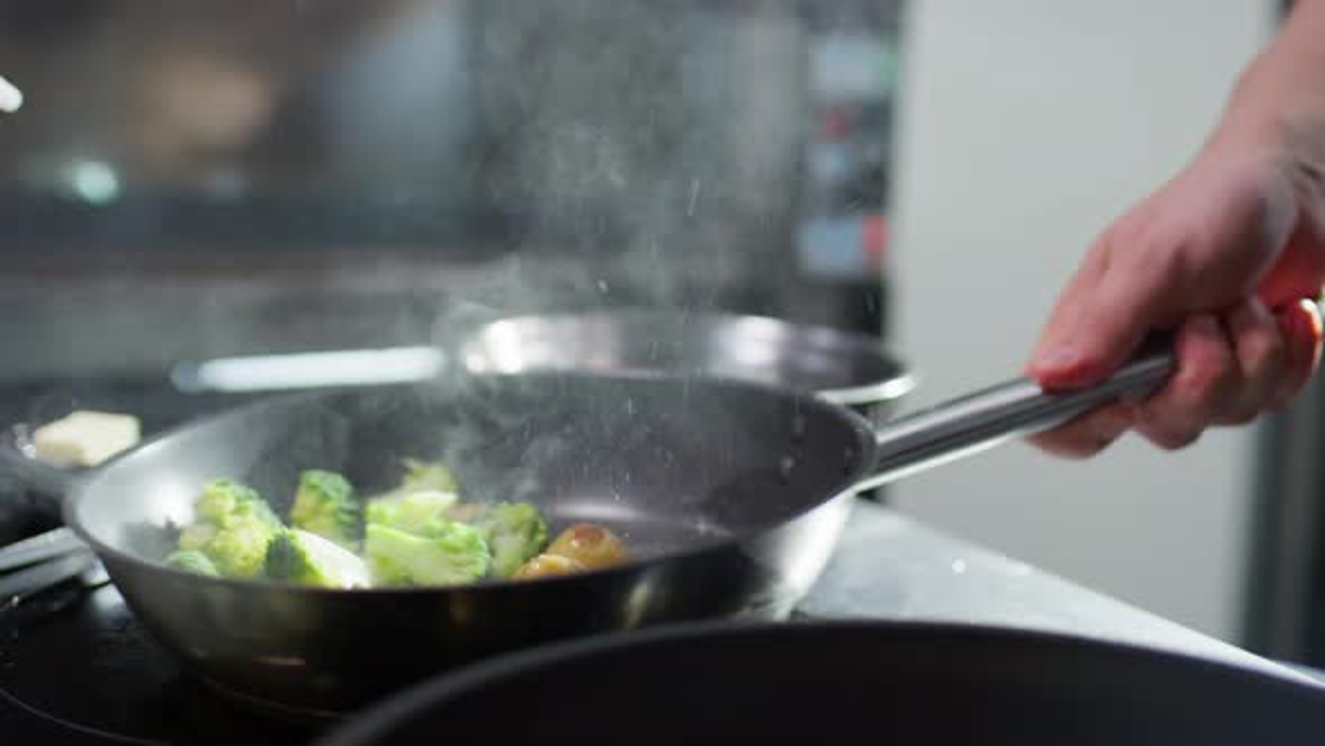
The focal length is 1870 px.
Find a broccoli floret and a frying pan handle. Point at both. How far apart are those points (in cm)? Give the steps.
Broccoli floret: at (425, 556), depth ≈ 62.1 cm
Frying pan handle: at (1007, 414), depth ≈ 68.0 cm
Gap in the image plane ≈ 20.9 cm
Depth gap = 68.0 − 62.1 = 5.9 cm
Straight-line distance = √(gap in the image plane² + depth gap²) = √(20.9² + 5.9²) = 21.7 cm
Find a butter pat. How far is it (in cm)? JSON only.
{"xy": [86, 437], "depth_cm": 70.5}
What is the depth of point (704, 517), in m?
0.74
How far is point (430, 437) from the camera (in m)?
0.76
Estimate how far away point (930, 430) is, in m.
0.65
